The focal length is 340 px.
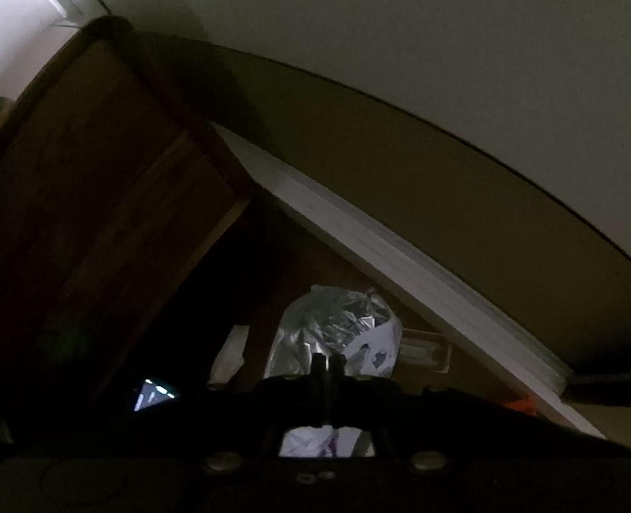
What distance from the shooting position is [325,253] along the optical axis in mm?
603

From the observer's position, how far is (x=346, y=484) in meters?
0.048

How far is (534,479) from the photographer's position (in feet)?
0.136

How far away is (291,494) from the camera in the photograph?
46 mm

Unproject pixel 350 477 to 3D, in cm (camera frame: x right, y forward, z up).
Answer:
(0.5, 5.0, -3.8)

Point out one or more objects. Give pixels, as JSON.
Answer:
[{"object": "crinkled silver bag", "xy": [330, 331]}]

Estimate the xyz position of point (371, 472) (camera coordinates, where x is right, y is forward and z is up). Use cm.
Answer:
(0.9, 5.1, -3.8)

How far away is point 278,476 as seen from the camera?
0.165ft

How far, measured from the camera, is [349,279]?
1.900ft

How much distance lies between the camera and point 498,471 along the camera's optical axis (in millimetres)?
46

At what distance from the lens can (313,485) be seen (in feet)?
0.157
